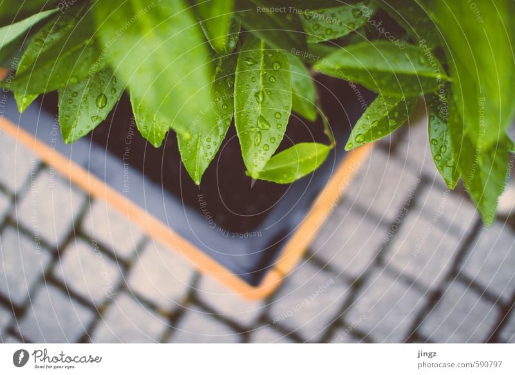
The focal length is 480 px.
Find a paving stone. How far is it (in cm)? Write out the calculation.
Position in the image: (459, 317)
Opposite edges: (420, 326), (496, 309)
Size in the image = sqrt((496 - 420)^2 + (326 - 309)^2) = 78 px
True size: about 10.5 cm
Depth = focal length * true size / size in the image = 480 * 10.5 / 78 = 64.6 cm
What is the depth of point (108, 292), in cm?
62.3
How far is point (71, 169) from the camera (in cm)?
61.6
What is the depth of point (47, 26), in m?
0.54
